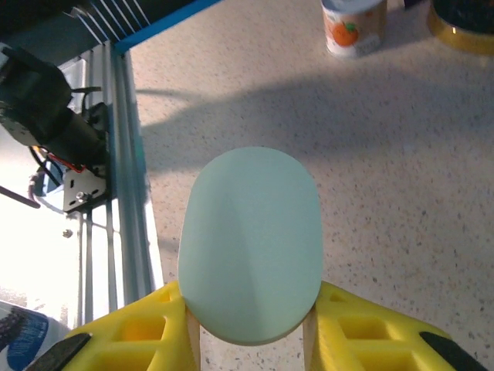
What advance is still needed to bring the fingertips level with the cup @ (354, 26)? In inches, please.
12.9
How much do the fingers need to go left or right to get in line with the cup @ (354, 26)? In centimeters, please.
right by 12.1
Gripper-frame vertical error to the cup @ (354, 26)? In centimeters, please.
up by 8.7
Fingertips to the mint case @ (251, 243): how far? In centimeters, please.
2.3
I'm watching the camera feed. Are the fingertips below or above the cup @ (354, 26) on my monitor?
below
